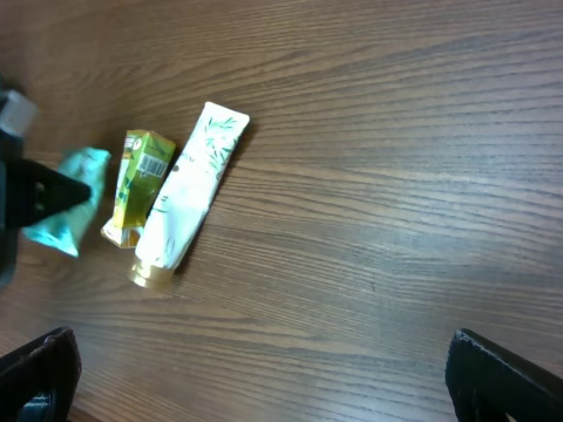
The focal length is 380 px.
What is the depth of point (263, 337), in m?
0.393
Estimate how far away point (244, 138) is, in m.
0.421
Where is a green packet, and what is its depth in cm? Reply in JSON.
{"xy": [150, 150], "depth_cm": 42.5}
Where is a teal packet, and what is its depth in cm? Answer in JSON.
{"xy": [59, 230], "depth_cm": 42.9}
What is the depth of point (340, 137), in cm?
37.1
